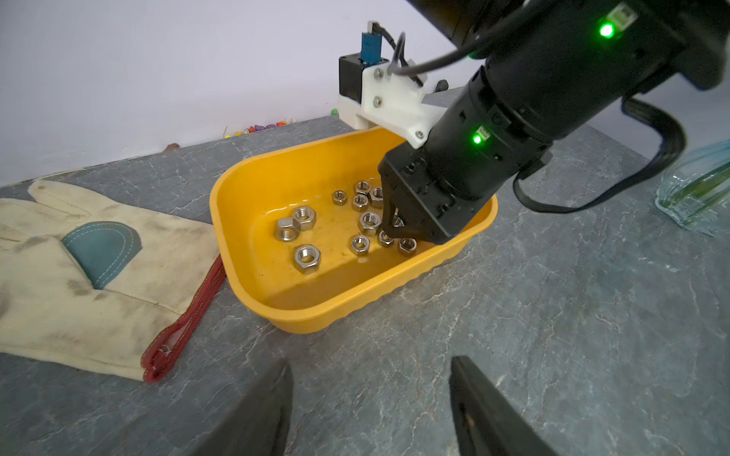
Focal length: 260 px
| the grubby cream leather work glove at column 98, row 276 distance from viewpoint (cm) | 22.1 |
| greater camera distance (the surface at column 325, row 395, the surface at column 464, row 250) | surface at column 464, row 250 |
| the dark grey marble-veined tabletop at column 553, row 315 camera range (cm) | 25.2 |
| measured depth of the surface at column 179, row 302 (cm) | 21.3 |
